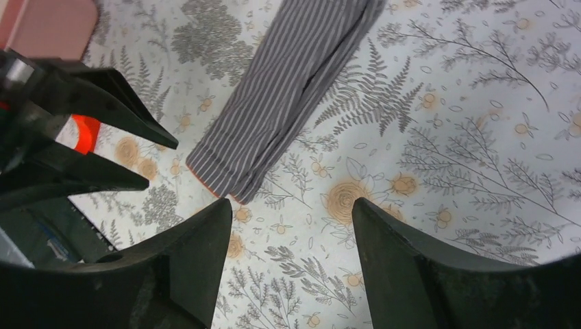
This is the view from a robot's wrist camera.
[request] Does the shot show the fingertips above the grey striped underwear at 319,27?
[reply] nope
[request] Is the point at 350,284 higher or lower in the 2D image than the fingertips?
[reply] lower
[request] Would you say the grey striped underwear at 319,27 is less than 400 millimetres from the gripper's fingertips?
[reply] yep
